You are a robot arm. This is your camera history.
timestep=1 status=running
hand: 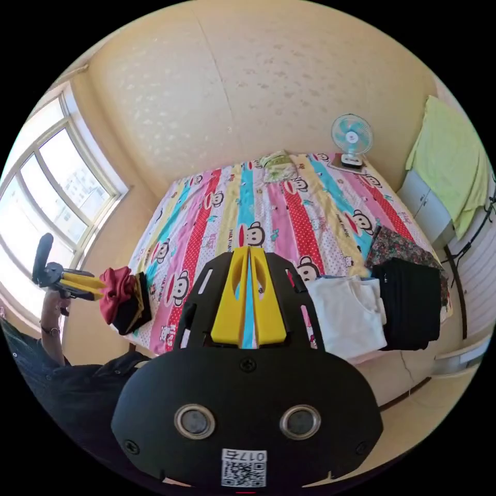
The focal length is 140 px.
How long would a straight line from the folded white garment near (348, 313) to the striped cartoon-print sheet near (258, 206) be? 800 millimeters.
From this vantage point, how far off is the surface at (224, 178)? 1298 millimeters.
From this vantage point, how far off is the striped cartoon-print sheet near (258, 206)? 940 millimeters.
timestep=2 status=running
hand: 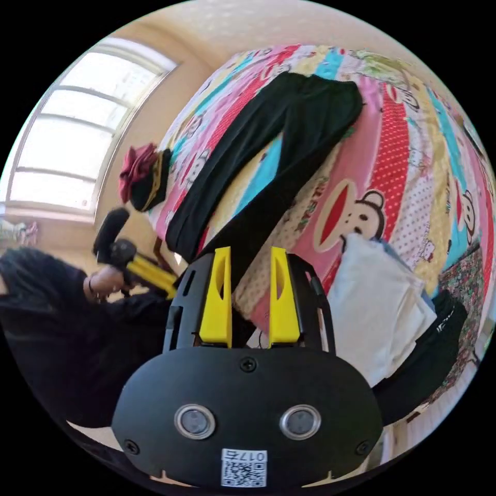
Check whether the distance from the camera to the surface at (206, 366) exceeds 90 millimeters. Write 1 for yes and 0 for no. 0
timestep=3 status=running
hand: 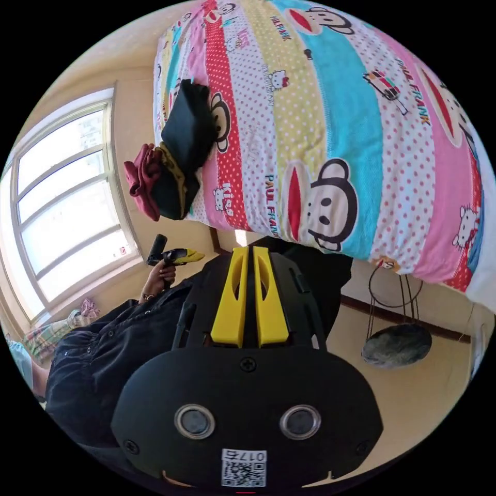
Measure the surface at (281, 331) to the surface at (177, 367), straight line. 48 millimeters.
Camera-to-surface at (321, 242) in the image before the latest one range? 321 millimeters.
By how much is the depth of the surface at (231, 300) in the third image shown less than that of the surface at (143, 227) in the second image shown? 1627 millimeters.
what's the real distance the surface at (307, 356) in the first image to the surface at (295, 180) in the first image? 1214 millimeters.
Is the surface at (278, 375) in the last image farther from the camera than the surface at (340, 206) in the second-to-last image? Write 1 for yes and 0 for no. 0
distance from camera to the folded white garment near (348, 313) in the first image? 414 millimeters.
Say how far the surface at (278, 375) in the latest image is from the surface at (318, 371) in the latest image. 16 millimeters.
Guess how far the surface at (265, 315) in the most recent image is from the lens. 69 millimeters.
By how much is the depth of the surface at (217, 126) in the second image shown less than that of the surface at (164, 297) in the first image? 225 millimeters.
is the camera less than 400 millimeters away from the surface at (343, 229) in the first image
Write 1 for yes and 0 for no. 0
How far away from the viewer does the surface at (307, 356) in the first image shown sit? 46 millimeters.
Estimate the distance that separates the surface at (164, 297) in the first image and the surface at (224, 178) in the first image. 1179 millimeters.
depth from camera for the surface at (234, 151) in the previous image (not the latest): 446 millimeters.
